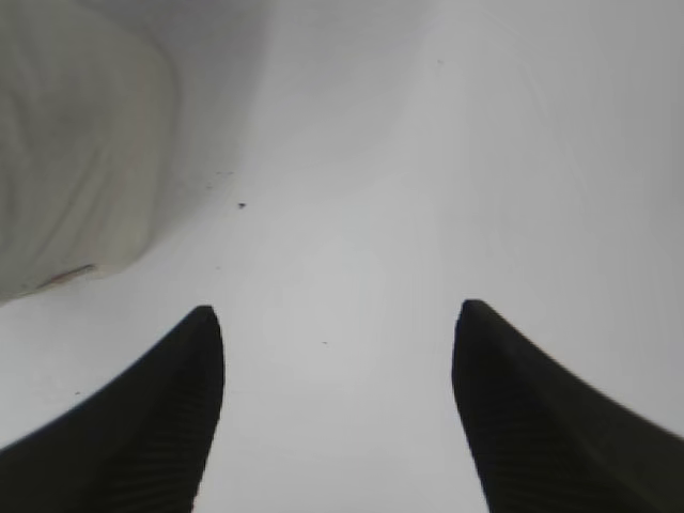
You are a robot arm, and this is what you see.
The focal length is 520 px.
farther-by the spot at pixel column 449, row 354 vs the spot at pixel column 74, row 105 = 7 cm.
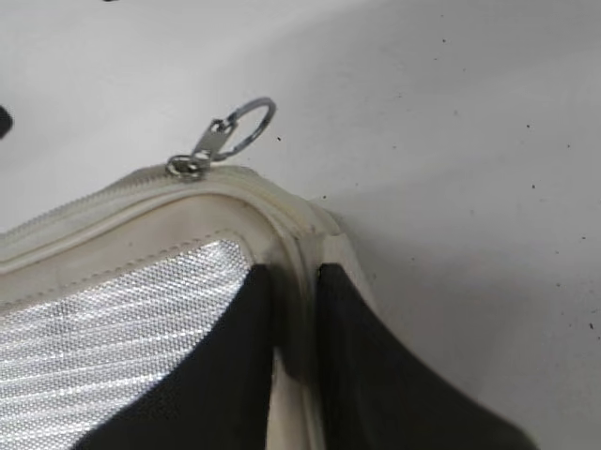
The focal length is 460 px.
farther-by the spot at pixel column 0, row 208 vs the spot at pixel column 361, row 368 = 23 cm.
